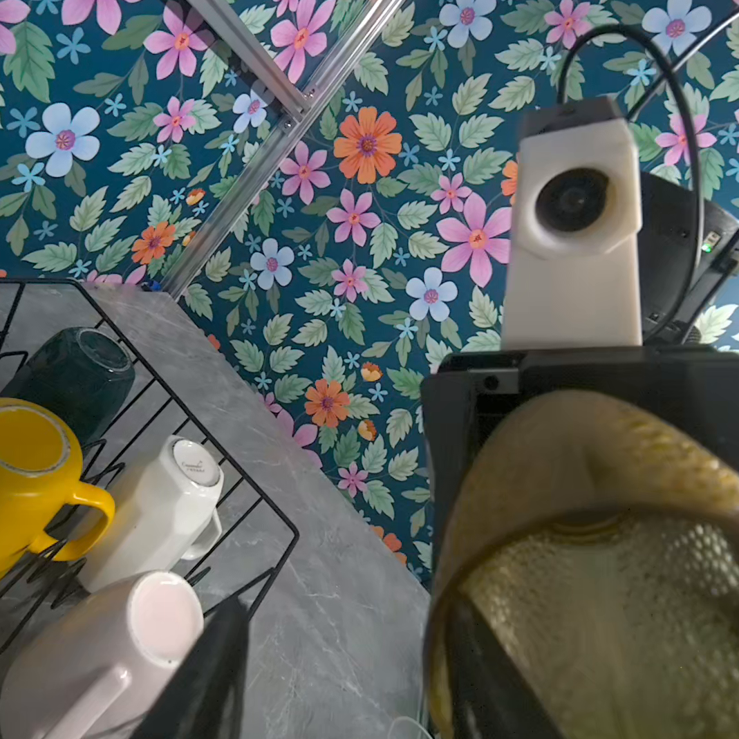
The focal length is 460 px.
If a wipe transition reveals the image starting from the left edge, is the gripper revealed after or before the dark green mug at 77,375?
After.
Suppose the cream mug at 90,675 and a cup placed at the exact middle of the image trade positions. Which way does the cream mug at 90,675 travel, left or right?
Right.
